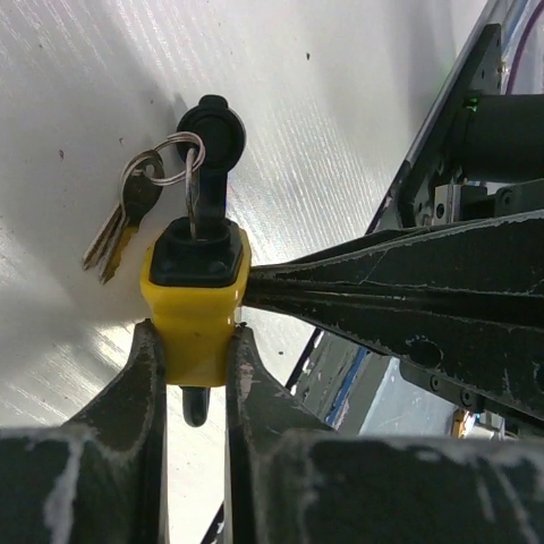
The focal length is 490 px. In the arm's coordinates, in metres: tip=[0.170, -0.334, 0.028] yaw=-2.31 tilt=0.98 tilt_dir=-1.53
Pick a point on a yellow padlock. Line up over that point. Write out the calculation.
Yellow padlock: pixel (195, 298)
Spot straight below the gripper: (145, 315)
Offset right in the image ≈ -0.014 m (as if seen from straight overhead; perspective puts the point's pixel right of the landing spot)
Offset up in the image ≈ 0.017 m
Image right, in the arm's axes = (cos(yaw), sin(yaw)) = (cos(-2.31), sin(-2.31)) = (-0.674, -0.739)
Image up, in the arm's axes = (-sin(yaw), cos(yaw)) = (0.739, -0.674)
Move = offset right × image right + offset up × image up = -0.014 × (-0.674, -0.739) + 0.017 × (0.739, -0.674) = (0.022, -0.001) m
New position = tip + move = (0.170, -0.334) + (0.022, -0.001) = (0.192, -0.335) m
Distance to move = √(0.022² + (-0.001)²) = 0.022 m
Already lined up (within 0.02 m)? 0.022 ≥ 0.02, so no
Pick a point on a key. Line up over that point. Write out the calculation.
Key: pixel (192, 215)
Spot straight below the gripper: (145, 315)
Offset right in the image ≈ -0.003 m
Offset up in the image ≈ 0.037 m
Image right, in the arm's axes = (cos(yaw), sin(yaw)) = (cos(-2.31), sin(-2.31)) = (-0.674, -0.739)
Image up, in the arm's axes = (-sin(yaw), cos(yaw)) = (0.739, -0.674)
Move = offset right × image right + offset up × image up = -0.003 × (-0.674, -0.739) + 0.037 × (0.739, -0.674) = (0.029, -0.023) m
New position = tip + move = (0.170, -0.334) + (0.029, -0.023) = (0.199, -0.357) m
Distance to move = √(0.029² + (-0.023)²) = 0.037 m
Already lined up (within 0.02 m)? 0.037 ≥ 0.02, so no
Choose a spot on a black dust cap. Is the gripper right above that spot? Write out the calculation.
Black dust cap: pixel (214, 122)
Spot straight below the gripper: (145, 315)
Offset right in the image ≈ 0.016 m
Offset up in the image ≈ 0.062 m
Image right, in the arm's axes = (cos(yaw), sin(yaw)) = (cos(-2.31), sin(-2.31)) = (-0.674, -0.739)
Image up, in the arm's axes = (-sin(yaw), cos(yaw)) = (0.739, -0.674)
Move = offset right × image right + offset up × image up = 0.016 × (-0.674, -0.739) + 0.062 × (0.739, -0.674) = (0.035, -0.054) m
New position = tip + move = (0.170, -0.334) + (0.035, -0.054) = (0.205, -0.388) m
Distance to move = √(0.035² + (-0.054)²) = 0.064 m
Lined up (within 0.02 m)? 0.064 ≥ 0.02, so no
